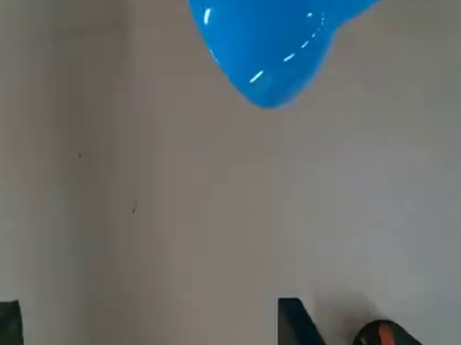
On the wrist cam picture, the lamp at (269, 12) is away from where the fingers aim, vertically, by 12.4 centimetres up.
Relative to the jaws, the side-to-side position of the lamp is 6.4 centimetres right.
The axial distance from the jaws to the lamp is 12.2 centimetres.
